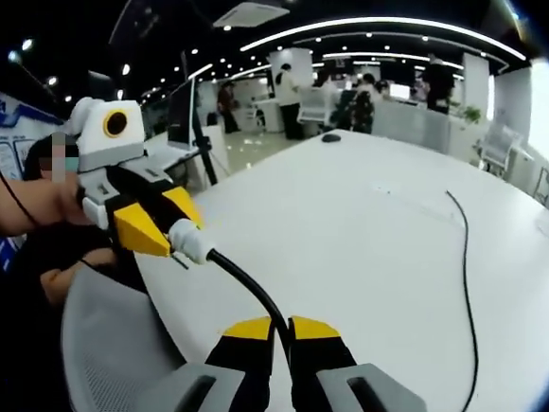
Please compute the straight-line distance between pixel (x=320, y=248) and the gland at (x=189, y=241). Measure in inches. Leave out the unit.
11.9
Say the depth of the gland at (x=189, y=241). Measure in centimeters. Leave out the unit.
11.0
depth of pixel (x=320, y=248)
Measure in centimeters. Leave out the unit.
37.3
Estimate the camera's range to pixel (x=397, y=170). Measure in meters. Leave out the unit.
0.609
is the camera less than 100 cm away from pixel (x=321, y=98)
No.
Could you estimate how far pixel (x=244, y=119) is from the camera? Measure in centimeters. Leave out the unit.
476.4
